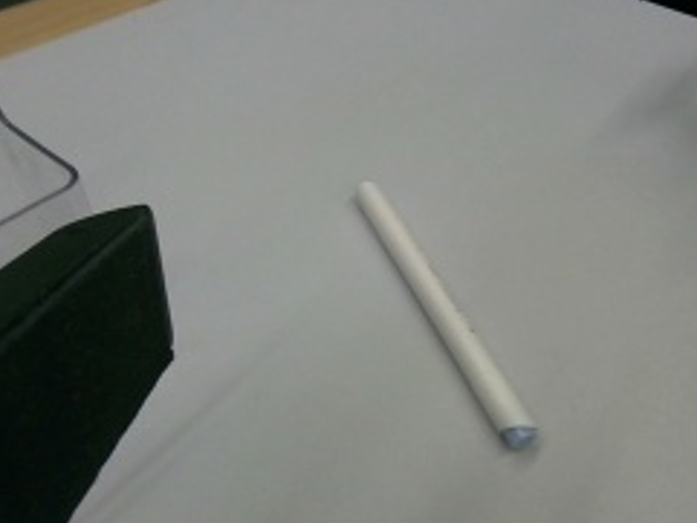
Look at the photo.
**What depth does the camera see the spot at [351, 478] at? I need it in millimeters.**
About 215 mm

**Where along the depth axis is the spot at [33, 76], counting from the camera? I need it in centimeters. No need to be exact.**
About 40 cm

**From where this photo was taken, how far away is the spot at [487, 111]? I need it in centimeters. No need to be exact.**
About 37 cm

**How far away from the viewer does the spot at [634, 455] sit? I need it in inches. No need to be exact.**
About 9 in

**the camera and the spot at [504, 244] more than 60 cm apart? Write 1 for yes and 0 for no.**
0

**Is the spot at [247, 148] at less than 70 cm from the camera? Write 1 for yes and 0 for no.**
1

